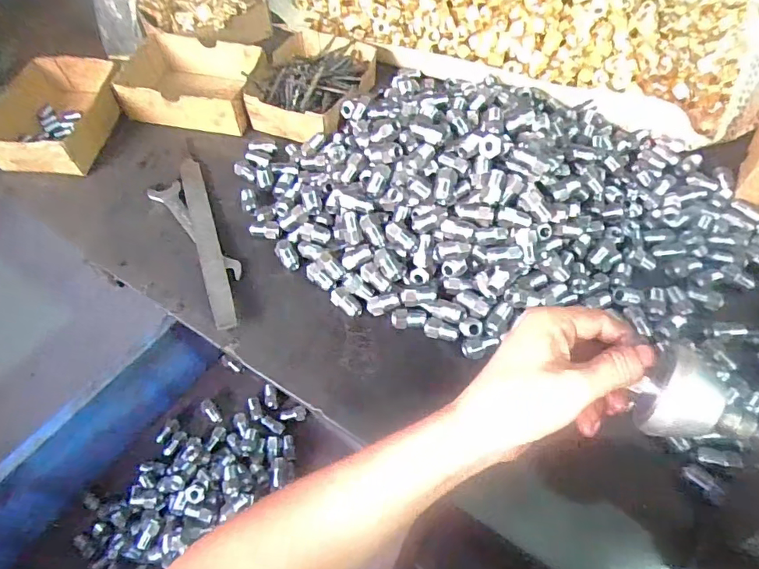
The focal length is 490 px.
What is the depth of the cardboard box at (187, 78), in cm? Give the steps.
Edge pixels: (113, 78), (242, 96)
Actual size ≈ 18.0 cm
Size in pixels = √((242 − 113)² + (96 − 78)²) = 130 px
Distance = focal length × actual size ÷ size in pixels = 490 × 18.0 ÷ 130 = 67.8 cm
